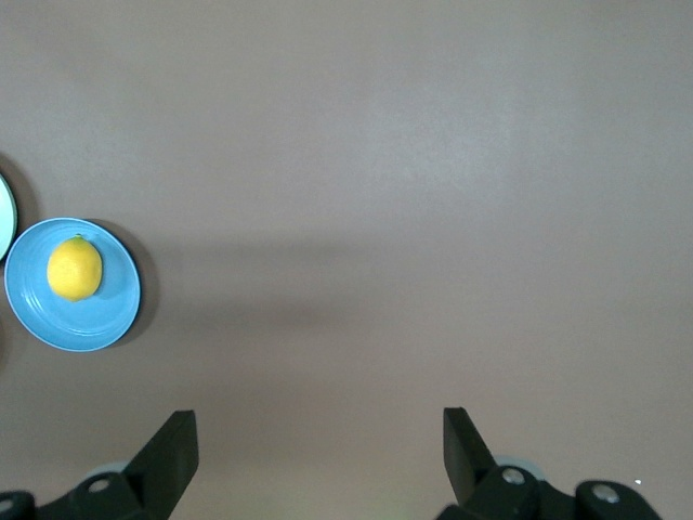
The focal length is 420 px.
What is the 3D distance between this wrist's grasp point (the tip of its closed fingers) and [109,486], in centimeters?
7.8

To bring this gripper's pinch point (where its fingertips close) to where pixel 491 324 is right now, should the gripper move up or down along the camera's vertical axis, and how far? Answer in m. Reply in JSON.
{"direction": "down", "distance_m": 0.031}

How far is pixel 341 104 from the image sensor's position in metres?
0.565

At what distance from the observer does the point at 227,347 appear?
630 millimetres

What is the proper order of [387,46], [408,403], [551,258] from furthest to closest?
1. [408,403]
2. [551,258]
3. [387,46]

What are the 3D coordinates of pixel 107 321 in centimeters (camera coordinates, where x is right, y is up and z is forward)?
(-35.8, -8.8, 61.8)

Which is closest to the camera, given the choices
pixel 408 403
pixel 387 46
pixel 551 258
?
pixel 387 46

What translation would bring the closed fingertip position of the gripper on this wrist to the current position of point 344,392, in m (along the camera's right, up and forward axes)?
(0.005, -0.139, 0.471)

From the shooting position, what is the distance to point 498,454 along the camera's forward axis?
2.102 feet

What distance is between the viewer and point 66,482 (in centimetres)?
68.1

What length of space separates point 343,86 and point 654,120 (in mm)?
415

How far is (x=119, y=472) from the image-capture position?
11.2 cm

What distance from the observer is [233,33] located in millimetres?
556

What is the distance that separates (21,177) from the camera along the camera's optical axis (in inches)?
23.60

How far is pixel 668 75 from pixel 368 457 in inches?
26.73

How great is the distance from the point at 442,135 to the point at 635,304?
1.202 ft

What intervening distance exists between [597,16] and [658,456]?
2.087 ft

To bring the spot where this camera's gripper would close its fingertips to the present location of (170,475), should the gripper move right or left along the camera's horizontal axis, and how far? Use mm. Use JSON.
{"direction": "left", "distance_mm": 43}

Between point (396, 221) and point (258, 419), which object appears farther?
point (258, 419)

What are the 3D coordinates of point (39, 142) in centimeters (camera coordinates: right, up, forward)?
(-44.0, 17.0, 59.0)

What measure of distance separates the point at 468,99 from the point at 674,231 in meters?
0.339

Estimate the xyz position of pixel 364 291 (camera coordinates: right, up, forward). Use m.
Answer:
(0.022, -0.044, 0.607)

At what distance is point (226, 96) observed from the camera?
570 mm

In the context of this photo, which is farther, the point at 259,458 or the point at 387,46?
the point at 259,458

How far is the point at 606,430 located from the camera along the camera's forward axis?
0.627 metres

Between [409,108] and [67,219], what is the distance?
49.9 centimetres
